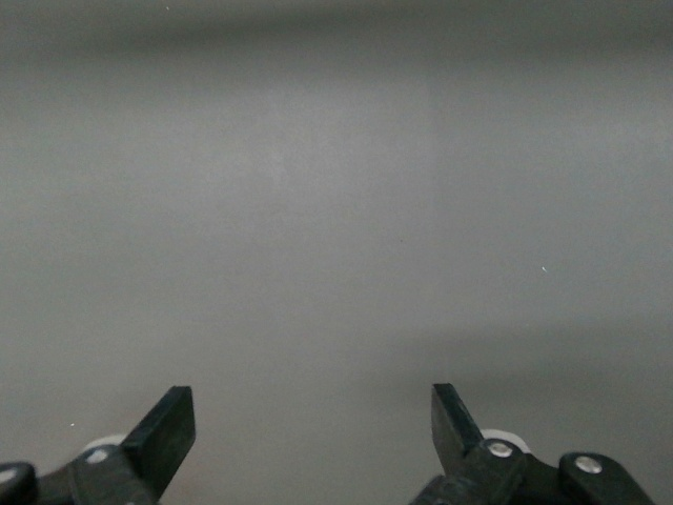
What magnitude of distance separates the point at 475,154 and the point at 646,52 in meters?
0.238

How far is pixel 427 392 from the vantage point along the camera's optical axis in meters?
0.557

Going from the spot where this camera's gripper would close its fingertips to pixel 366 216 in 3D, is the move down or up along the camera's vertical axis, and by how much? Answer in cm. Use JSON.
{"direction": "up", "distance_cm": 11.7}

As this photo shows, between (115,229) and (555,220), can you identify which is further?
(115,229)

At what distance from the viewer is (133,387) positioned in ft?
1.962

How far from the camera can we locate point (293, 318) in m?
0.568

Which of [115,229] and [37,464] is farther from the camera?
[37,464]

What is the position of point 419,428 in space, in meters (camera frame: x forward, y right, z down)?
(0.562, 0.110, 0.238)

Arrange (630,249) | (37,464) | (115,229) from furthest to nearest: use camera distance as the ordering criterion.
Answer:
(37,464), (115,229), (630,249)

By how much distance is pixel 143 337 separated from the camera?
0.591m

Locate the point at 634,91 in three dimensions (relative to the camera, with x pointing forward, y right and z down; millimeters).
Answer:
(508, 371, -209)

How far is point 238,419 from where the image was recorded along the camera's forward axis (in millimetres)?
586

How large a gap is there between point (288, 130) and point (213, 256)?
0.662 feet

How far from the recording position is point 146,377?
59.5 cm

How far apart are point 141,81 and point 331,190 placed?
309 millimetres

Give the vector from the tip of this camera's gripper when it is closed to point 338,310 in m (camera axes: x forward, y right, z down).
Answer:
(0.397, 0.008, 0.012)

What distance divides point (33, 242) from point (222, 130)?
330 mm

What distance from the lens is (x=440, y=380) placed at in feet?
1.820

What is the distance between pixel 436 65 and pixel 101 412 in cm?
68.8

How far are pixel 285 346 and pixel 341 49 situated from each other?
0.409 meters

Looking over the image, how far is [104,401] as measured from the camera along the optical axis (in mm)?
604

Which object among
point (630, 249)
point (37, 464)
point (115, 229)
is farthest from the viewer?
point (37, 464)

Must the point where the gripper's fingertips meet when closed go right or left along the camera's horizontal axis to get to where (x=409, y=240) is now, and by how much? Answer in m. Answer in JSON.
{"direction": "right", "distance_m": 0.104}

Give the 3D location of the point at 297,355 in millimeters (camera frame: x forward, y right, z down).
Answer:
(571, -60, 137)

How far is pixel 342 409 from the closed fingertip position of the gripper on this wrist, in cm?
43.4

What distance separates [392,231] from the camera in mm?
547
